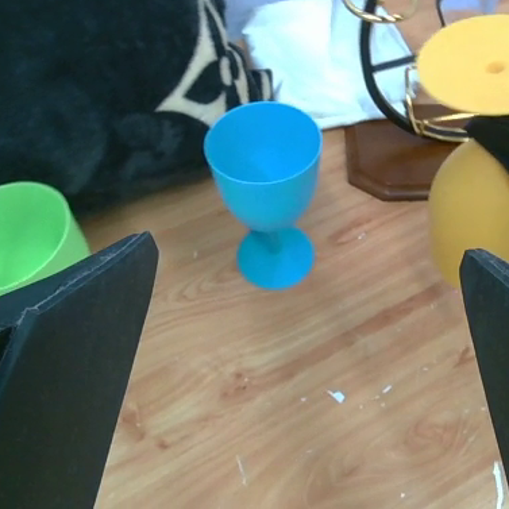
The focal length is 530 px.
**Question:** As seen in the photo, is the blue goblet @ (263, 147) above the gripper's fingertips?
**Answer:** Yes.

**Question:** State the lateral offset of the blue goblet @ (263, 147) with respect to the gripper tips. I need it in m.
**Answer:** That's 0.042 meters to the left.

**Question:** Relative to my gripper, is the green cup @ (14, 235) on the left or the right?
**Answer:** Left, as far as I can tell.

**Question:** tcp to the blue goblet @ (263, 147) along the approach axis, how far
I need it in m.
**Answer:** Around 0.223 meters forward.

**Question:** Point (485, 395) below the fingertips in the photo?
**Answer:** Yes.

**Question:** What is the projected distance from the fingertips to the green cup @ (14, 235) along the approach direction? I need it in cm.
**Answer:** 13.5 centimeters.

